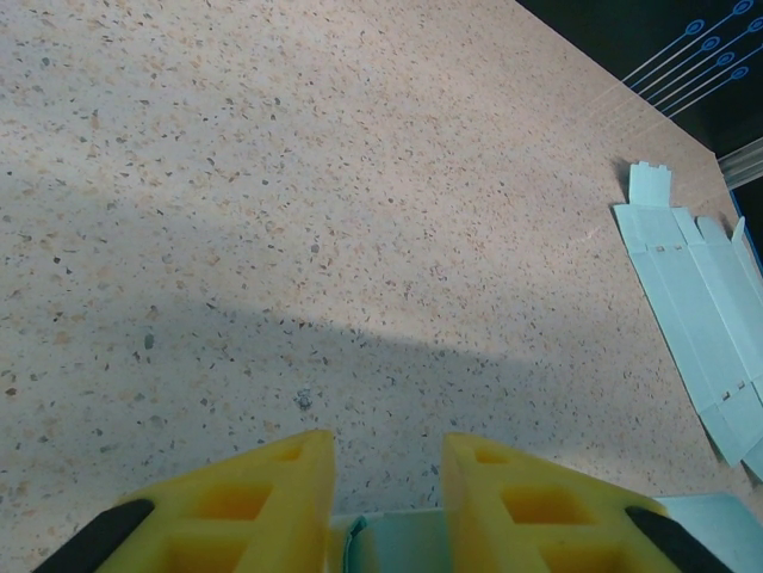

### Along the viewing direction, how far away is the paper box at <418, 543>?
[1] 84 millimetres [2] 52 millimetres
1

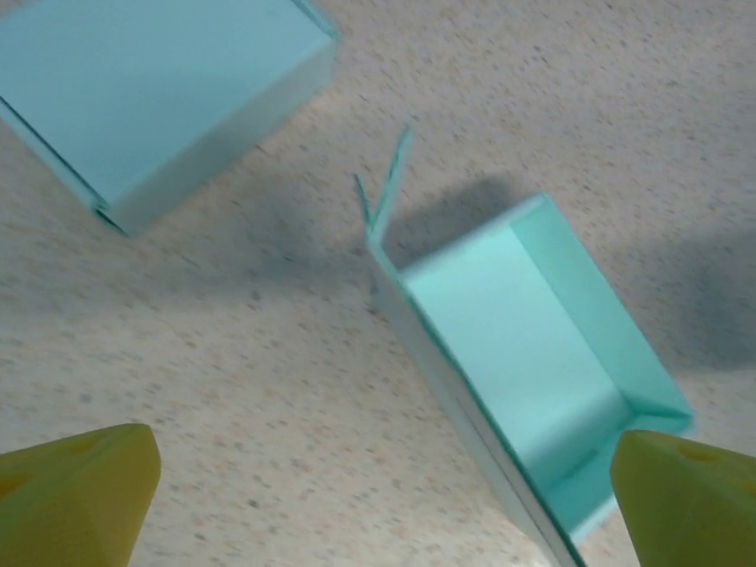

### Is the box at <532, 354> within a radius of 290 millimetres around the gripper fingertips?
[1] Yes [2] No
1

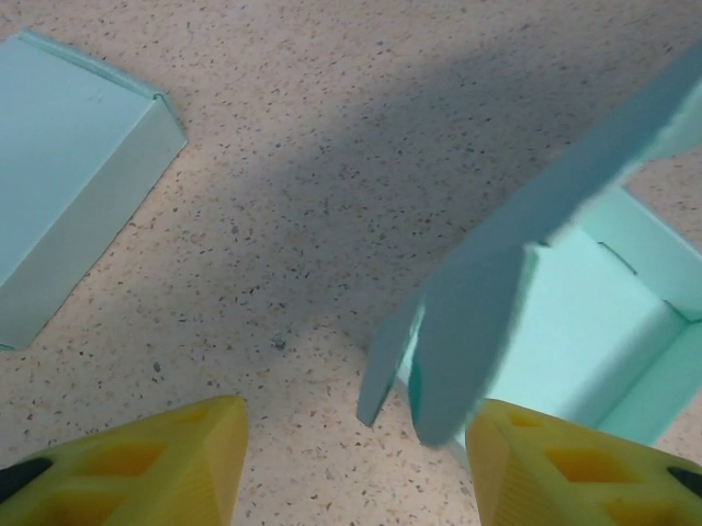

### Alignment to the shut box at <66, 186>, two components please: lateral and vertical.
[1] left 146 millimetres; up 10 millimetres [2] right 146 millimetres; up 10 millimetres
1

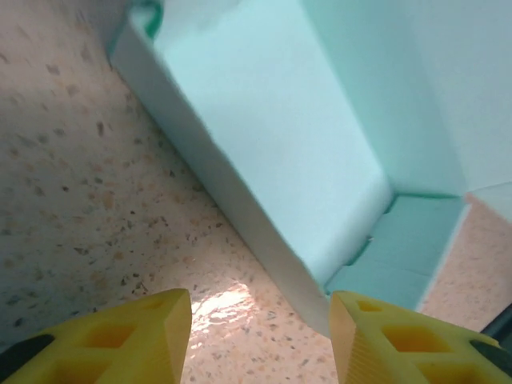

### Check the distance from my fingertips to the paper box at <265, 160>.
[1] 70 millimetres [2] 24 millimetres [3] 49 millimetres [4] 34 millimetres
1

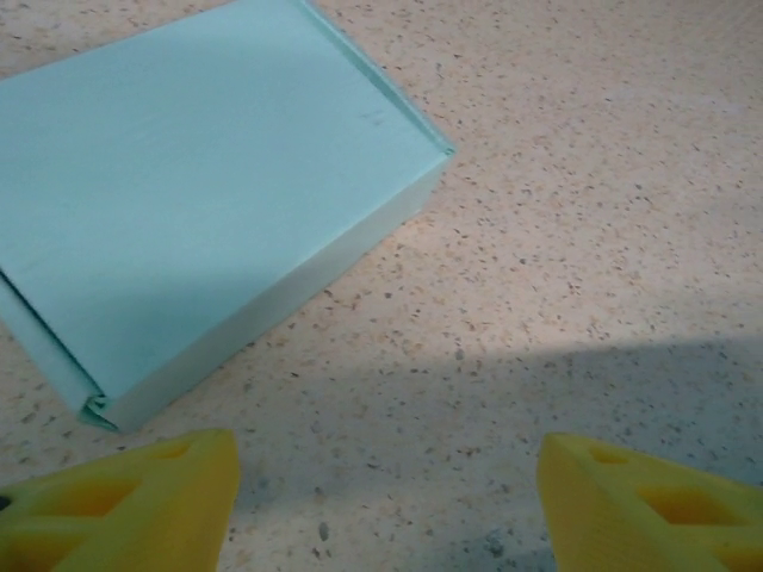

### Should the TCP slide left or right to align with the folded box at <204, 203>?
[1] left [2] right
1

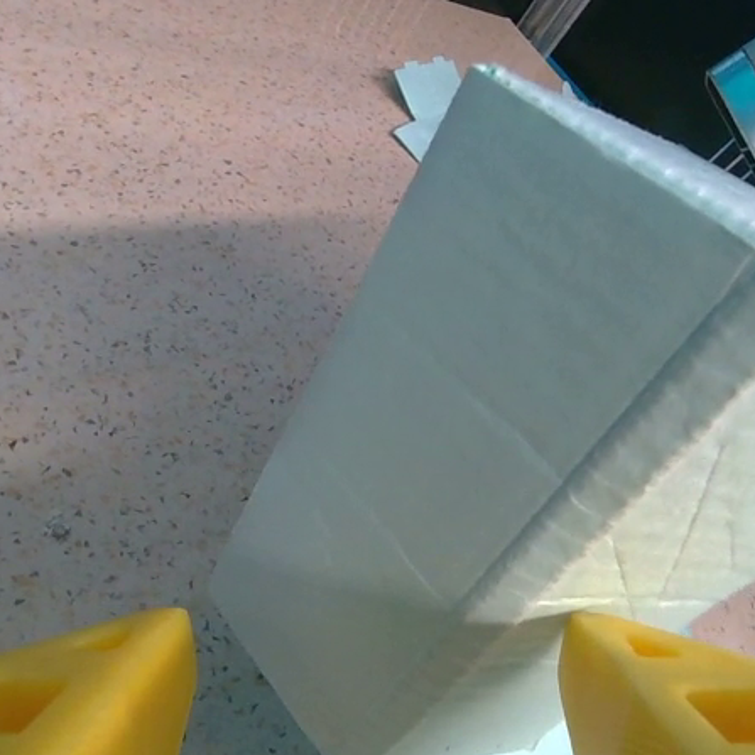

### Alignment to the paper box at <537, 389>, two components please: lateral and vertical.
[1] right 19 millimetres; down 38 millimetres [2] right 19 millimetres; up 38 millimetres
2

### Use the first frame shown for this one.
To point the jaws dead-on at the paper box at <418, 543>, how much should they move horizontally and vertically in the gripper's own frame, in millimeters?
right 6 millimetres; down 7 millimetres

